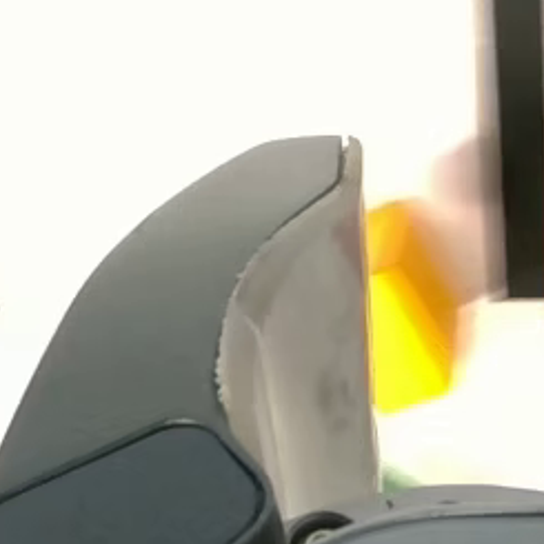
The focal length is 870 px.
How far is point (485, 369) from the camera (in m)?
0.27
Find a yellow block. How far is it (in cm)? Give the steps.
Location: (411, 298)
Endpoints: (409, 204), (416, 402)
Apparent size = √((416 − 409)² + (402 − 204)²) = 198 px
Actual size ≈ 5.5 cm
Depth = focal length × actual size ÷ apparent size = 870 × 5.5 ÷ 198 = 24.2 cm
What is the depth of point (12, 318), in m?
0.29
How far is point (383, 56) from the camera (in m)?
0.23
